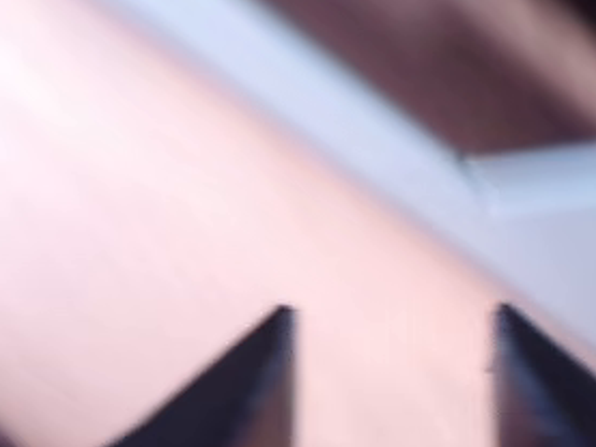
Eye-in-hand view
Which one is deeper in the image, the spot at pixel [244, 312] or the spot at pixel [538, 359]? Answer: The spot at pixel [244, 312]
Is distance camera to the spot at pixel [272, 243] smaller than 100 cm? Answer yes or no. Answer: Yes
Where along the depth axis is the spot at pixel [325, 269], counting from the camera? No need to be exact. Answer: About 62 cm
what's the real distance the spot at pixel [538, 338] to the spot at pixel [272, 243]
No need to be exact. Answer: About 50 cm
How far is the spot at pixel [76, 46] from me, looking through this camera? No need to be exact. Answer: About 59 cm
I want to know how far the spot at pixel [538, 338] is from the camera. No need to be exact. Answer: About 12 cm
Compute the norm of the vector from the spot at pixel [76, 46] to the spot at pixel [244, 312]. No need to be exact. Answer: About 20 cm
